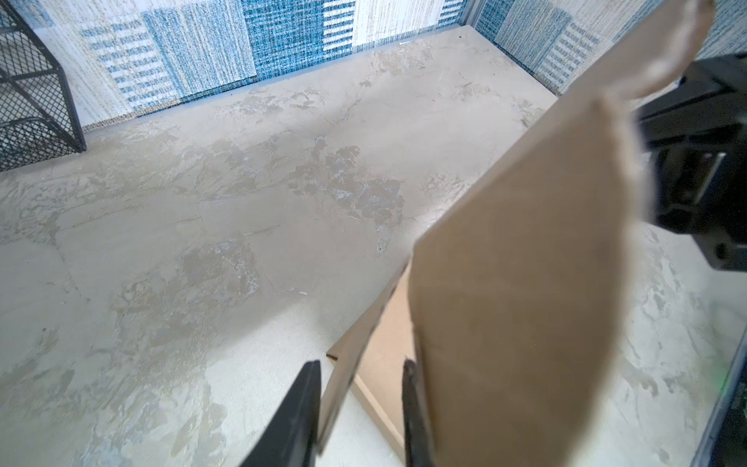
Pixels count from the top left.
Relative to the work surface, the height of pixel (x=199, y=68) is 2.3 centimetres.
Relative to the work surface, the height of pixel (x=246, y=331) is 0.0 centimetres.
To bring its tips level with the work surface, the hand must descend 20.3 centimetres.
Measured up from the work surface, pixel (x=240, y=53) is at 2.9 centimetres.
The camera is 30.9 centimetres above the work surface.
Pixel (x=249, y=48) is 3.4 centimetres above the work surface.
